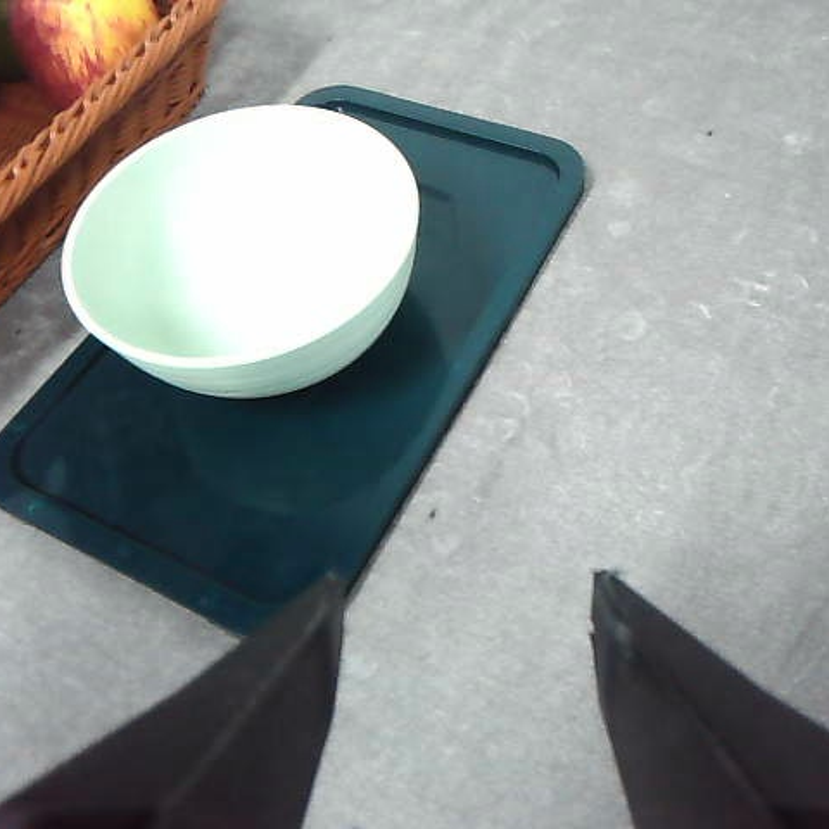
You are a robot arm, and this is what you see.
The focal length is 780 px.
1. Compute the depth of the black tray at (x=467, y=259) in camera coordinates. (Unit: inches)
approx. 14 in
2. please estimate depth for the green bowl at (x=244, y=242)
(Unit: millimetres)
approx. 345 mm
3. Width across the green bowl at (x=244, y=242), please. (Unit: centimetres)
approx. 13 cm
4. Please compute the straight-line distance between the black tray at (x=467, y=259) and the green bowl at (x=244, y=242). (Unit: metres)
approx. 0.10 m
